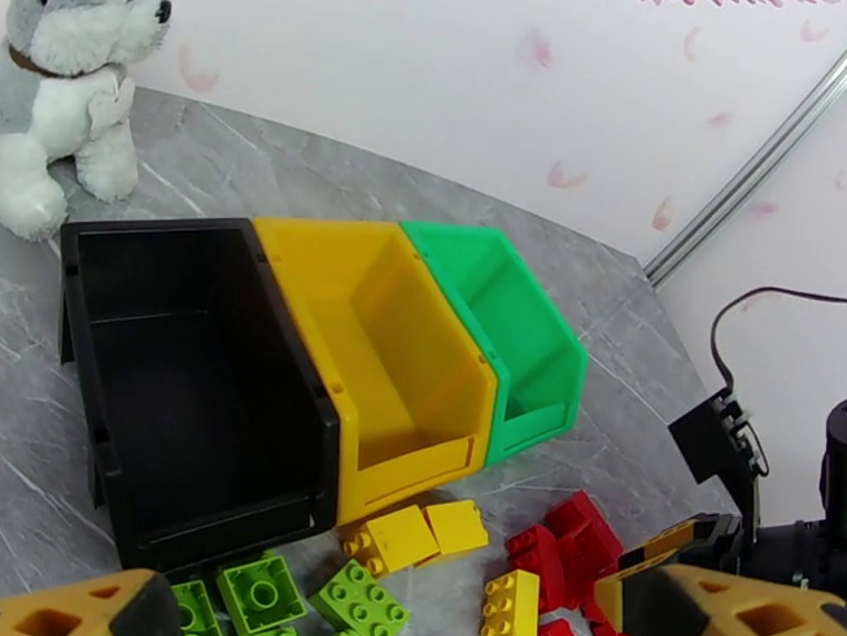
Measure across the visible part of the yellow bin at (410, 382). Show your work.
Real size: about 18.3 cm
Opposite edges: (353, 222), (427, 488)
Apparent size = sqrt((427 - 353)^2 + (488 - 222)^2) = 276 px
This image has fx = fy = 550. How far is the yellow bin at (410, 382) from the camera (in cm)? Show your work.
Distance from the camera = focal length * real size / apparent size = 550 * 18.3 / 276 = 36.5 cm
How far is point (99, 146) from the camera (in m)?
0.324
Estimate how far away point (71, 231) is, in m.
0.240
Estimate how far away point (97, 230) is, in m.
0.249
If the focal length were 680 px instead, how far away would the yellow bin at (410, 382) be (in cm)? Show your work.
Distance from the camera = focal length * real size / apparent size = 680 * 18.3 / 276 = 45.1 cm
